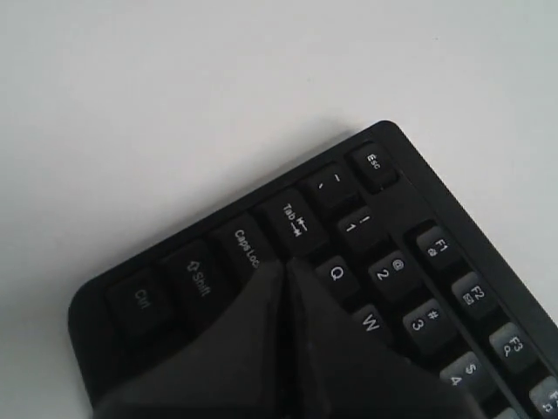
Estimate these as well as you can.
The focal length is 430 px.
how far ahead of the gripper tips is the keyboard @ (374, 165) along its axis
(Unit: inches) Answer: 2.1 in.
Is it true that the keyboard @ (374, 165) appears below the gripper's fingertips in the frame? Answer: No.
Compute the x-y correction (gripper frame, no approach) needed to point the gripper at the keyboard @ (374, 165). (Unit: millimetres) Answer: Right: 35 mm; up: 27 mm.
